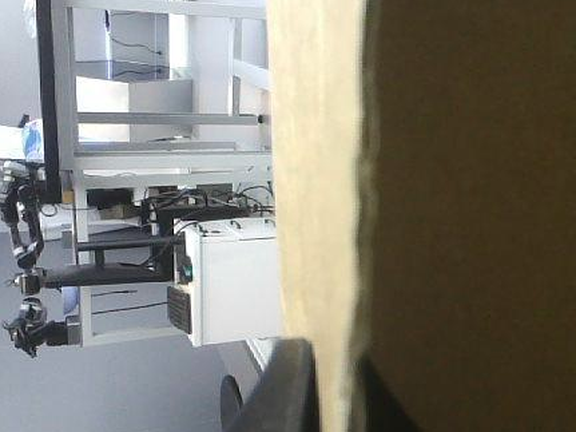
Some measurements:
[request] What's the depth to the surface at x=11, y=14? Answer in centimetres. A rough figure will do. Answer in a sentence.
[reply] The range from the camera to the surface at x=11, y=14 is 363 centimetres.
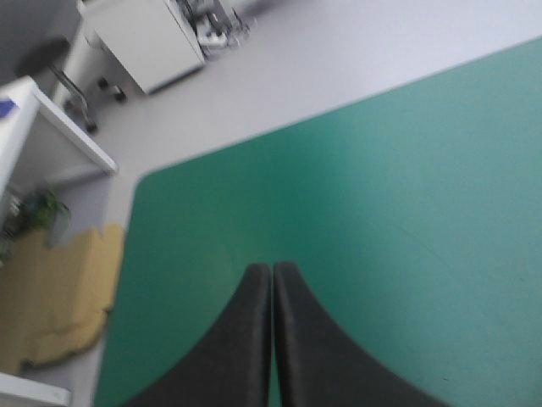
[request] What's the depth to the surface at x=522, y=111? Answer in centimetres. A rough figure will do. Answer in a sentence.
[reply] The range from the camera to the surface at x=522, y=111 is 54 centimetres.
